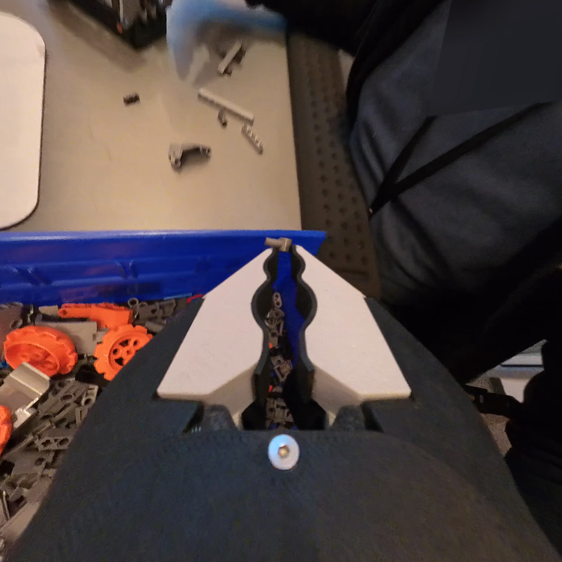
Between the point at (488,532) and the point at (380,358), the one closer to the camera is the point at (488,532).
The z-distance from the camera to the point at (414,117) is 28.8 centimeters.
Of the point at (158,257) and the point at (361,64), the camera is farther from the point at (361,64).
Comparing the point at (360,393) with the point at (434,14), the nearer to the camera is the point at (360,393).
